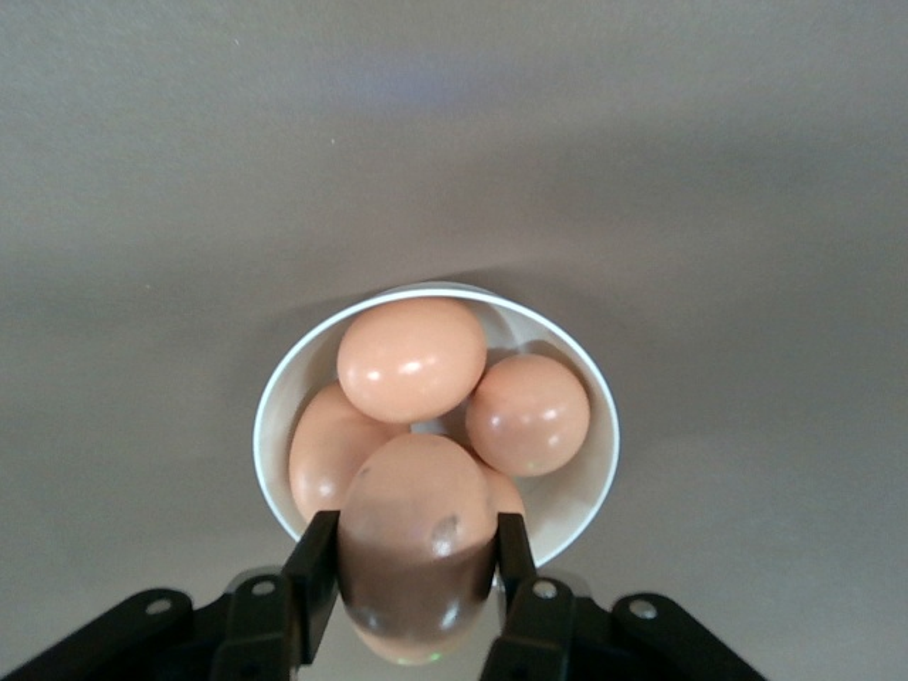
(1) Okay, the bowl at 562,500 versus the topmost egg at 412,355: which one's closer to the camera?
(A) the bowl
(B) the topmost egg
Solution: (B)
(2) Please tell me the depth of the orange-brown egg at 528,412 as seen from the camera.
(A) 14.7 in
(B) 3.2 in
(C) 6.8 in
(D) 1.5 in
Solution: (C)
